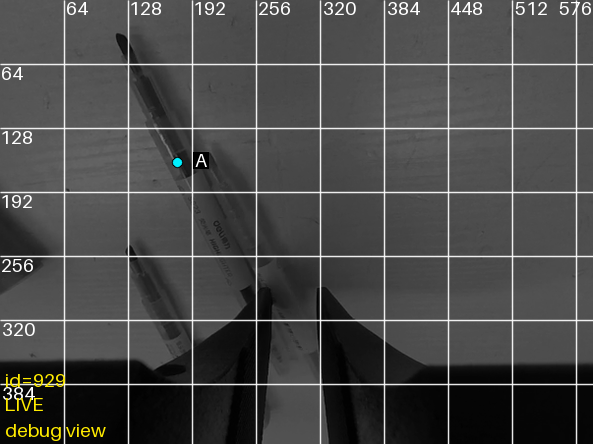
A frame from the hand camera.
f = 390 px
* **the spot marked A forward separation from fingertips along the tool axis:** 22 mm
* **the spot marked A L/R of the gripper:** left
